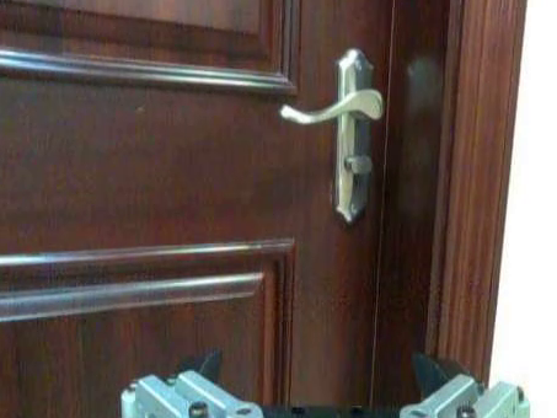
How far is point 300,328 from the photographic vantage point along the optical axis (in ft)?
1.661

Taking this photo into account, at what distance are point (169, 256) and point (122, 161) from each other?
0.089 meters

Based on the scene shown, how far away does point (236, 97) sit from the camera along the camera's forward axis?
1.466ft

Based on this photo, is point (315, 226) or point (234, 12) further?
point (315, 226)

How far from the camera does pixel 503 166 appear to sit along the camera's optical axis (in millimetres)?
412

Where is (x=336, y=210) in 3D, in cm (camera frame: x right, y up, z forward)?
(7.4, -0.2, 49.8)

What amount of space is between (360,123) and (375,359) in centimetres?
23.8

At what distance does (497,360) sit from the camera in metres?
0.485

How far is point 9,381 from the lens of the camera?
41.0 centimetres

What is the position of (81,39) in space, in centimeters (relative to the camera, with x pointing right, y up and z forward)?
(-18.7, 12.1, 39.7)

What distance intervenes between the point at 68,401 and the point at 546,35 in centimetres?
61.3

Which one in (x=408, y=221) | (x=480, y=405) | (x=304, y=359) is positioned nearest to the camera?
(x=480, y=405)

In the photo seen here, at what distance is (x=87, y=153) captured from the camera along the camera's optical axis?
0.408m

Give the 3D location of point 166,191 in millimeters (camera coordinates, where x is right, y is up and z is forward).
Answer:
(-118, 14, 436)

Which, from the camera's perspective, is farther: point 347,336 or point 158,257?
point 347,336

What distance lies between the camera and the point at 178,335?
1.506ft

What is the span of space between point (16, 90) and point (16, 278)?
13.5 centimetres

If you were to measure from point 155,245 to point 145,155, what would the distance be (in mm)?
72

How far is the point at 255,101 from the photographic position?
1.489 ft

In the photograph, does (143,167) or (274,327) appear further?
(274,327)

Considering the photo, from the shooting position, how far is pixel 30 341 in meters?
0.411

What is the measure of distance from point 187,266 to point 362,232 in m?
0.219

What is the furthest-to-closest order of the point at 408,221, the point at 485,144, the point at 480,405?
the point at 408,221
the point at 485,144
the point at 480,405
